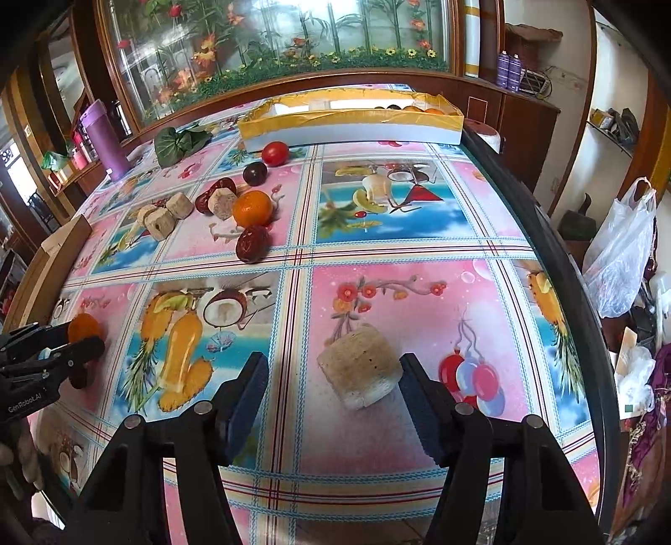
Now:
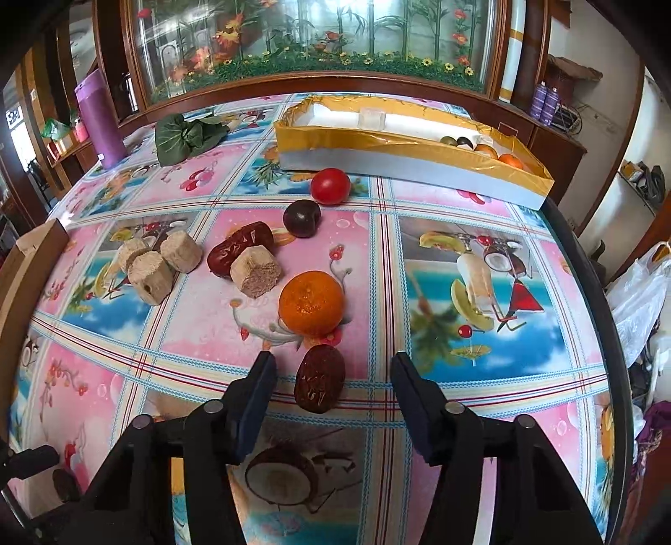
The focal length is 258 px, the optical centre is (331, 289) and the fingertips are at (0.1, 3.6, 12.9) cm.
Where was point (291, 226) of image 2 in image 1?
[248, 180]
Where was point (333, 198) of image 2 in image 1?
[276, 160]
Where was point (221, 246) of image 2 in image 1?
[202, 194]
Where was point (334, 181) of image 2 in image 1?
[276, 149]
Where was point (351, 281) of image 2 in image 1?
[283, 201]
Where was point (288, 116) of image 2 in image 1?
[250, 115]
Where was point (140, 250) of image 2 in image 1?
[152, 209]
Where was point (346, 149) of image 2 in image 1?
[287, 128]
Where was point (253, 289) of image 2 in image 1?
[221, 212]
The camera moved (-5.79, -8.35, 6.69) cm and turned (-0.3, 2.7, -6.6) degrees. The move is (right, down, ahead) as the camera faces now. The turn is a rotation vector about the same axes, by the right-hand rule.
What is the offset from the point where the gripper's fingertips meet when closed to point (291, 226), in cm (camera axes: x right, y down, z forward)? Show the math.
In image 1: (248, 180)
Lens distortion: too large to triangulate
Depth by eye: about 16.9 cm
Right of the camera = (x - centre x) * depth / focal length = (291 - 331) * 16.9 / 258 = -2.6 cm
Down from the camera = (y - centre y) * depth / focal length = (226 - 289) * 16.9 / 258 = -4.1 cm
Offset = (right, down, depth) - fingertips = (-2.6, -4.1, 16.9) - (0.1, 3.6, 12.9) = (-2.7, -7.7, 4.0) cm
Would the fingertips close on that exact spot? no
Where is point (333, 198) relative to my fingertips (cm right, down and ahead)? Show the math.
In image 1: (276, 160)
Lens distortion: too large to triangulate
Depth by eye: about 18.8 cm
Right of the camera: about 0.1 cm
Down from the camera: about -6.9 cm
Offset = (right, down, depth) - fingertips = (0.1, -6.9, 18.8) - (0.1, 3.6, 12.9) = (0.0, -10.5, 5.9) cm
Would the fingertips close on that exact spot? no
